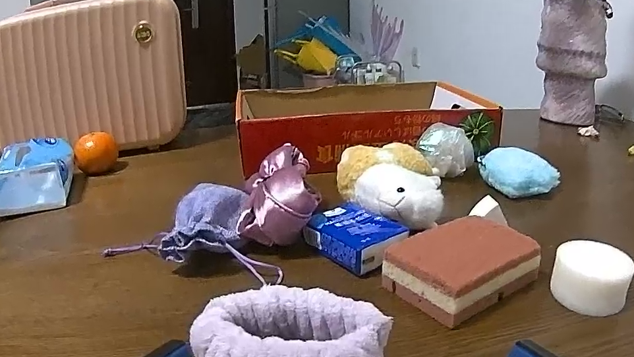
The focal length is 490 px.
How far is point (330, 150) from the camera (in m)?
0.562
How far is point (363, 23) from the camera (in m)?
2.826
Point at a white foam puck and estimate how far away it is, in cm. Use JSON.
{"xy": [590, 272], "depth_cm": 30.1}
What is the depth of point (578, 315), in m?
0.310
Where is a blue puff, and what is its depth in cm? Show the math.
Location: (513, 171)
Edge pixels: (483, 156), (551, 190)
Size in the image = √((551 - 483)² + (190 - 156)²) = 76 px
Actual size ≈ 8.2 cm
Depth = focal length · actual size / size in the image = 490 · 8.2 / 76 = 52.9 cm
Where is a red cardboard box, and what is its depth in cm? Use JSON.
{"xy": [327, 121], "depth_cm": 54.6}
